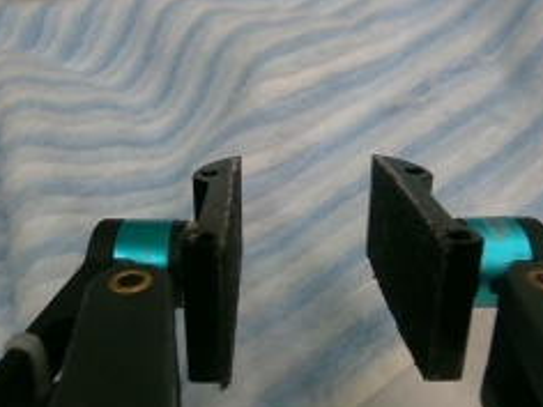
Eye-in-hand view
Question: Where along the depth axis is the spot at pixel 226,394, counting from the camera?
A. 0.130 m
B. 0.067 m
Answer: A. 0.130 m

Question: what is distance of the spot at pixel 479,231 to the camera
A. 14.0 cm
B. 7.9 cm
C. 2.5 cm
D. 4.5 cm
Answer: B. 7.9 cm

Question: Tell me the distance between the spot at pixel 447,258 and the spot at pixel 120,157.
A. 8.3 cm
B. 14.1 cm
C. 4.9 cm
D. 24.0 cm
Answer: B. 14.1 cm

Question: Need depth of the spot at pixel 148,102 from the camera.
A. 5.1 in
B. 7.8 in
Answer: B. 7.8 in

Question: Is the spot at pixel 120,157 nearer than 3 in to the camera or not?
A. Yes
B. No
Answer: B. No

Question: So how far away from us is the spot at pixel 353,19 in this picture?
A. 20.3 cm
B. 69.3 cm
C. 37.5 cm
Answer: A. 20.3 cm

